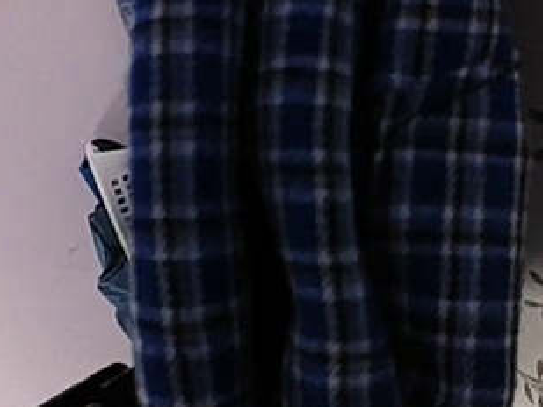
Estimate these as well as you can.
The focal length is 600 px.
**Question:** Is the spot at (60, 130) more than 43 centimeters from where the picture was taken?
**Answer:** yes

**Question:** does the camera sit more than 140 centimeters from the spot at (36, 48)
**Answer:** no

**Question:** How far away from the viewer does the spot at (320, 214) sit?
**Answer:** approx. 6.7 centimeters

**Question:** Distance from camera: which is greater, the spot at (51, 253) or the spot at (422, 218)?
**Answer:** the spot at (51, 253)

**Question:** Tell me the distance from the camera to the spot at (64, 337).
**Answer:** approx. 86.0 centimeters

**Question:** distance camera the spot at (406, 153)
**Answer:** approx. 7.0 centimeters

